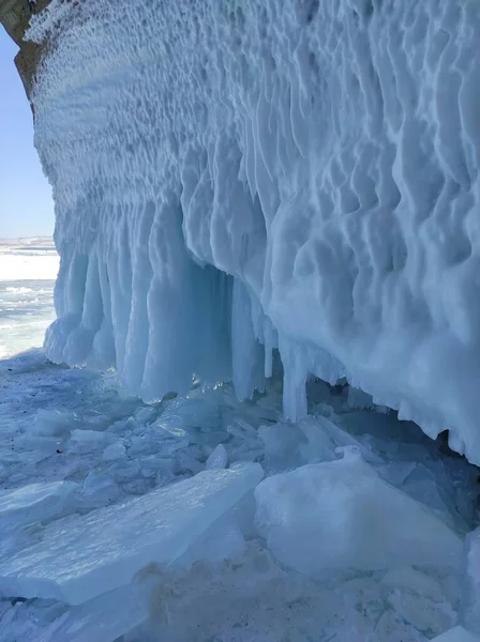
Q: What's the span of the broken ice block seen at [349, 521] along its longest direction? Roughly is fine.
A: It measures roughly 88 cm.
Q: What's the distance to the broken ice block seen at [349, 521] from the camera position? Roughly is fine.
A: Around 290 cm.
